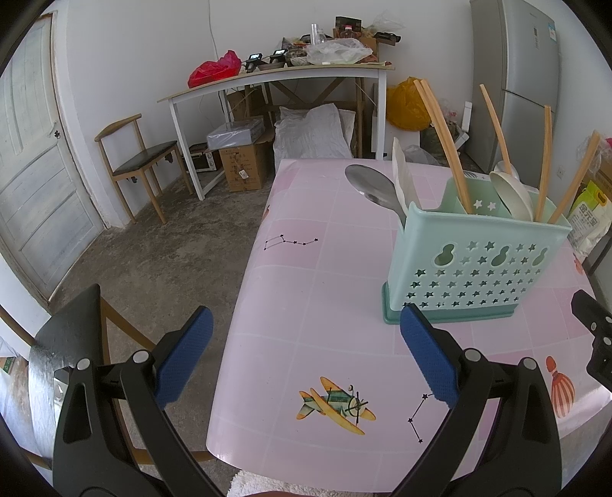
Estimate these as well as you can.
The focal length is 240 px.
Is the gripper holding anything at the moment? No, there is nothing between its two blue-padded fingers.
Not the pixel distance, the real one: how far is the wooden chair seen at column 142, row 161 from the pink table seen at column 306, row 298 (mm)? Leave out the unit. 1419
Could you tell me how far apart the mint green utensil holder seen at column 474, row 268 and the cluttered white side table seen at column 275, row 77 really are (mm)? Leave out the unit. 1018
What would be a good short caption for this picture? Robot gripper over a pink table with a utensil holder
Estimate how far from the lens the cluttered white side table seen at column 275, row 77 is. Report lengths in mm. Leave out the unit. 814
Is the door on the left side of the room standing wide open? No, the door looks closed.
distance from camera to the pink table seen at column 306, row 298 (mm)? Leave out the unit. 270
